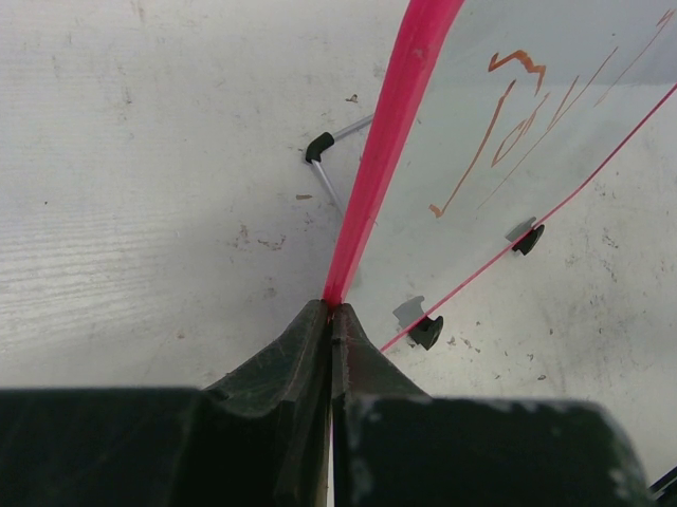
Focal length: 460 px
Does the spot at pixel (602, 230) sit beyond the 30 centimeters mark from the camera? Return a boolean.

true

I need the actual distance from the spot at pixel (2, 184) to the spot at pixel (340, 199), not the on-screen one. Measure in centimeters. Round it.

20 centimeters

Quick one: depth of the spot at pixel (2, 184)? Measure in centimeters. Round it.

25 centimeters

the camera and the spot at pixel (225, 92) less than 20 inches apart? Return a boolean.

true

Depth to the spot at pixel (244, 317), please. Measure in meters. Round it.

0.30 meters

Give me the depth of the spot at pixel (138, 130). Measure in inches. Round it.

11 inches

